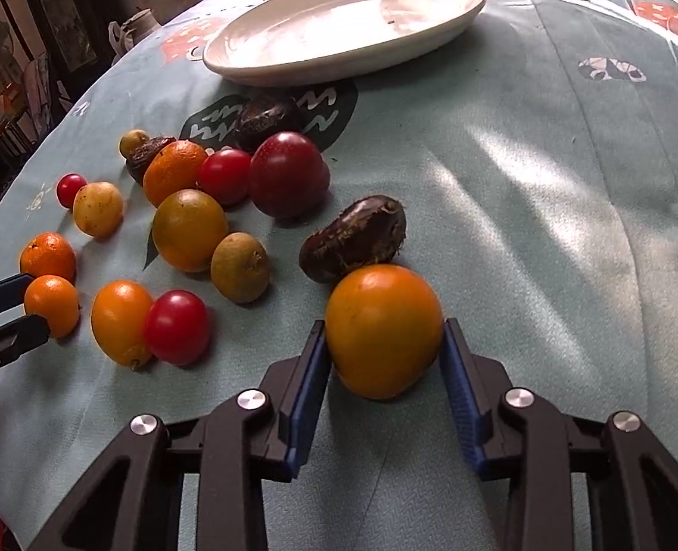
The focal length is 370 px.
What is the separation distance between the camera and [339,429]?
0.12 metres

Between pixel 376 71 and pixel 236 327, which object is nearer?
pixel 236 327

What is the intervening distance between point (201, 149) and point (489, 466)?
0.687 feet

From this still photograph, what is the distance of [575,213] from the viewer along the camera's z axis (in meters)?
0.13

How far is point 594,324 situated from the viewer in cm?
10.5

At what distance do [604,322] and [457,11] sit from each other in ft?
0.95

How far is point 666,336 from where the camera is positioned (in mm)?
90

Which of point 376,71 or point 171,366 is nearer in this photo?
point 171,366

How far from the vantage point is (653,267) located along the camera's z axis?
10.4 cm

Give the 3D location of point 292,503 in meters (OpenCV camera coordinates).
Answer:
(-0.018, 0.077, 0.107)

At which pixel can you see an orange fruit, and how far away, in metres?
(384, 329), 0.101 metres

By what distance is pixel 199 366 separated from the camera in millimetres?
147

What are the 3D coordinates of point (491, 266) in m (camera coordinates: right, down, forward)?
(0.057, -0.003, 0.130)

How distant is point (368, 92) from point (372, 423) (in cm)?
19.4

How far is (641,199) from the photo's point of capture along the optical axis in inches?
4.72

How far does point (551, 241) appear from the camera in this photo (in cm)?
12.7

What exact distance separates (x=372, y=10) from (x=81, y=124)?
38.6 centimetres

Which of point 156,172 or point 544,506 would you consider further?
point 156,172
